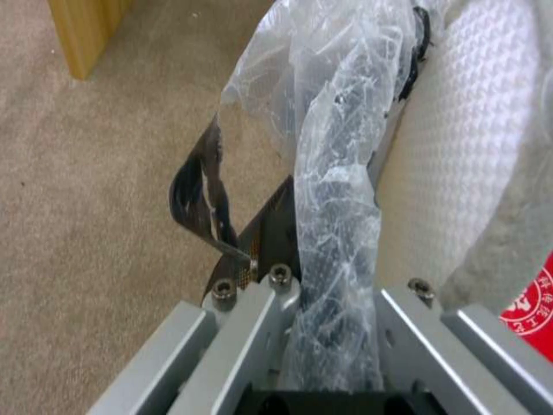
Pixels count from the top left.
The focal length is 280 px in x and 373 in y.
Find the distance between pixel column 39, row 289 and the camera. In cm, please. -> Depth: 40.9 centimeters.
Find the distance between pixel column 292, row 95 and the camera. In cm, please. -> Depth: 13.7 centimeters.
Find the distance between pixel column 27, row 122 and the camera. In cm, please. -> Depth: 51.9 centimeters.
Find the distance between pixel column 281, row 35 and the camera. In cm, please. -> Depth: 13.6 centimeters.
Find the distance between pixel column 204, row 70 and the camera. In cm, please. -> Depth: 67.4 centimeters.
